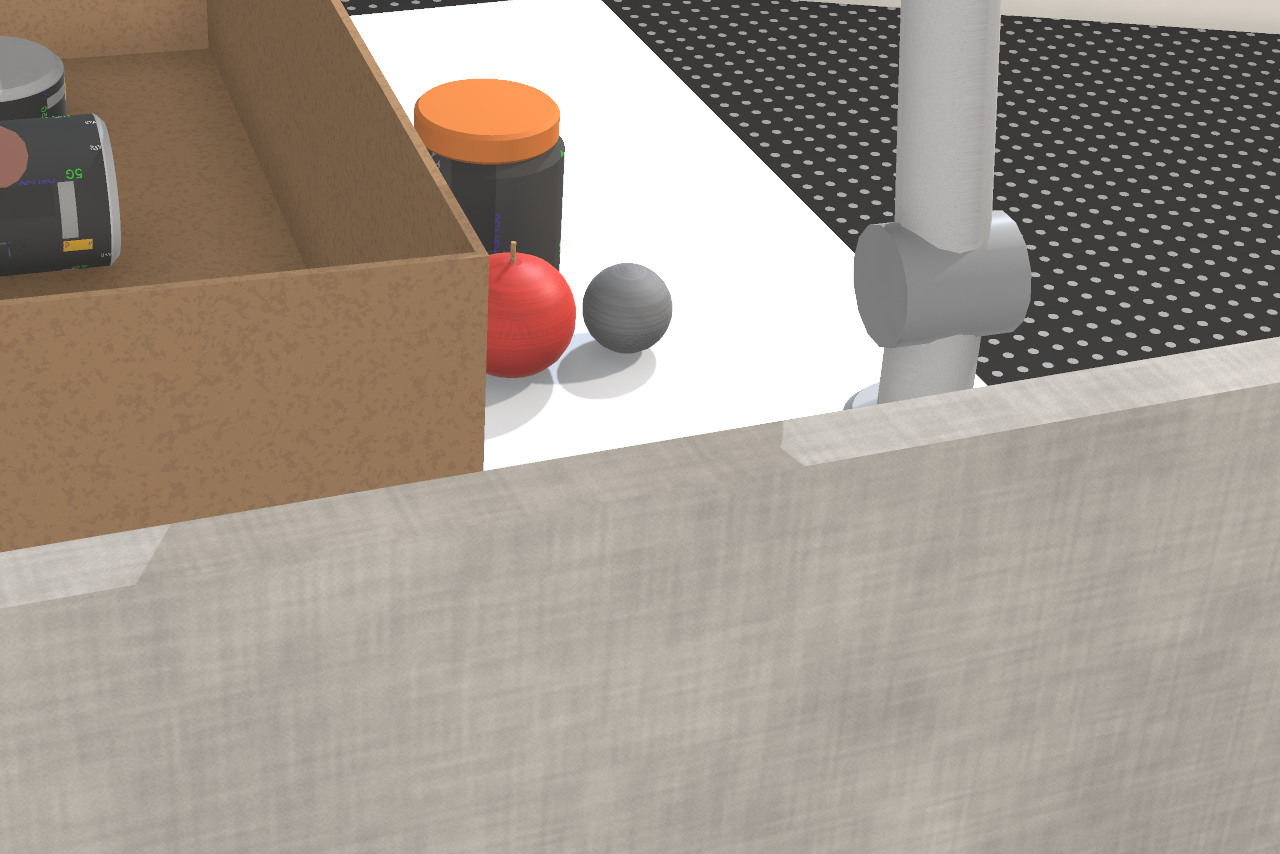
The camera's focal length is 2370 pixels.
Prompt: If I'm looking through this camera, how far away is the surface at (x=65, y=441) (millimetres)? Return JSON.
Response: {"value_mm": 825}

Prompt: Quick one: depth of the ball seen at (x=627, y=308) (millimetres)? Return JSON.
Response: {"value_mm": 1101}

Prompt: what depth is the surface at (x=15, y=521) at
Report lengths in millimetres. Return JSON.
Response: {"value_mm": 835}

Prompt: What distance is the surface at (x=508, y=123) from the camera at (millimetres)? Return JSON.
Response: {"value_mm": 1112}

